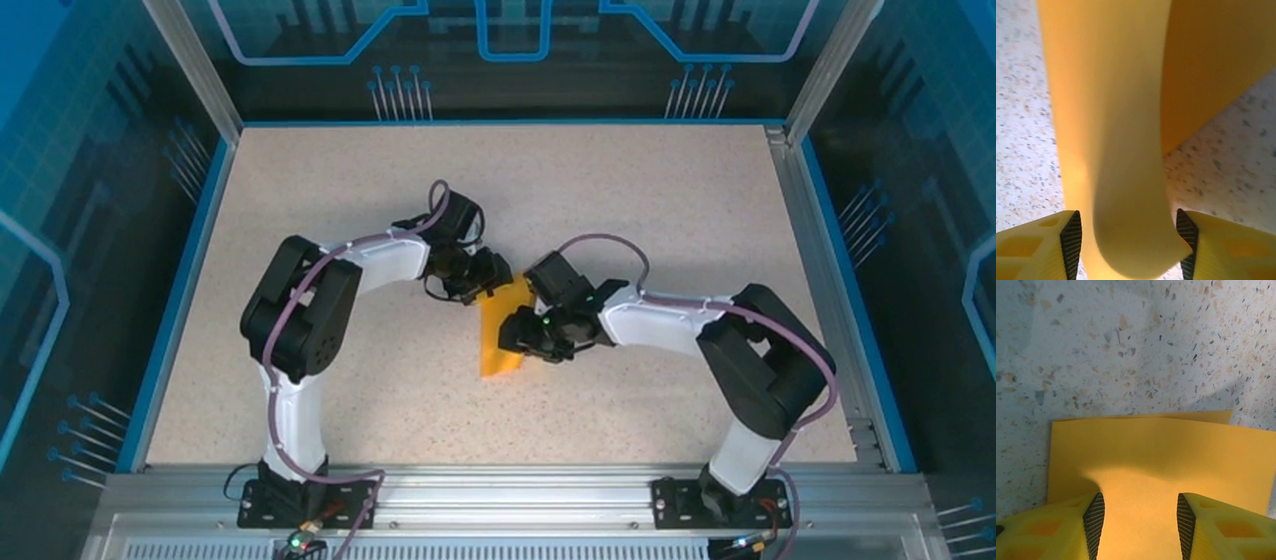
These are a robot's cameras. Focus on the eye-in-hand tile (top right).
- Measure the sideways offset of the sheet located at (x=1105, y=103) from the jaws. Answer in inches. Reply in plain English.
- The left/right displacement of the sheet located at (x=1105, y=103) relative to the tool tip is 0.4 inches to the left.
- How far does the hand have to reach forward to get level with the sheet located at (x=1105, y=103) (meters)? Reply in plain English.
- The axial distance from the jaws to the sheet located at (x=1105, y=103) is 0.033 meters.
